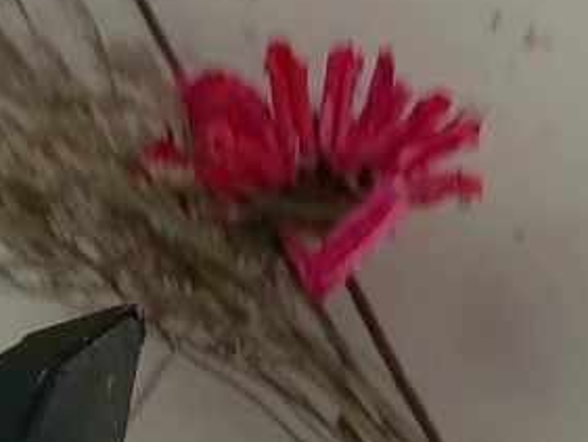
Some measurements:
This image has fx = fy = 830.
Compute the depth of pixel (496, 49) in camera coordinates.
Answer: 20.0cm
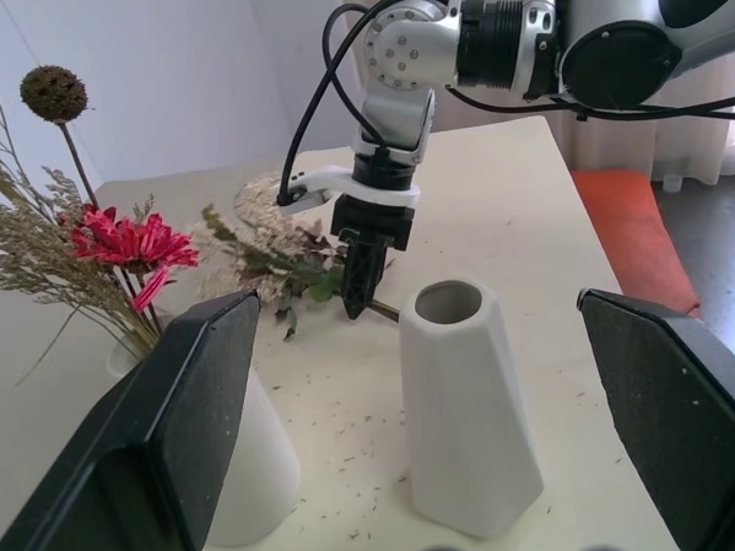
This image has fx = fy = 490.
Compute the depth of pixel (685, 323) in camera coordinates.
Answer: 7.6cm
